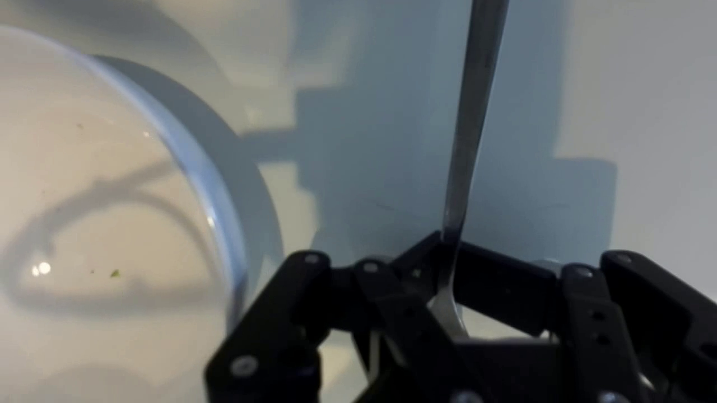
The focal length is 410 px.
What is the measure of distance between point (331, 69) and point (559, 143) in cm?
9.4

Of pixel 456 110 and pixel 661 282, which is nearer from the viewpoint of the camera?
pixel 661 282

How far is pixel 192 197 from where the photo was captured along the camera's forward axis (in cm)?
17.2

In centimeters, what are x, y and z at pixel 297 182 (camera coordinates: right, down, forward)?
(-2.7, -0.9, 17.5)

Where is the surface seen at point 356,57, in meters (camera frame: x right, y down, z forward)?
(-0.002, -0.058, 0.163)

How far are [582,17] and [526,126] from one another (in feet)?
0.14

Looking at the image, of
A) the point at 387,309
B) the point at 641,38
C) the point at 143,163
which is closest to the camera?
the point at 387,309

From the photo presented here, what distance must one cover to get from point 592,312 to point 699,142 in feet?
0.33

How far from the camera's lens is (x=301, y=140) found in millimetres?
172

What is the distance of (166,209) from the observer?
176mm

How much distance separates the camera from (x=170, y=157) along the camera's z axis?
0.558 feet

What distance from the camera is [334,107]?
0.17 metres

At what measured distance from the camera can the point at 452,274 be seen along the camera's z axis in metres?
0.15

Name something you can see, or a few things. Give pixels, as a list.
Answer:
- spoon (473, 123)

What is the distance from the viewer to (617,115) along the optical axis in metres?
0.15

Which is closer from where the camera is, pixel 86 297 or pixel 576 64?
pixel 576 64

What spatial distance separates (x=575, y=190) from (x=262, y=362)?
5.18 inches

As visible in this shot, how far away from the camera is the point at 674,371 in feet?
0.32
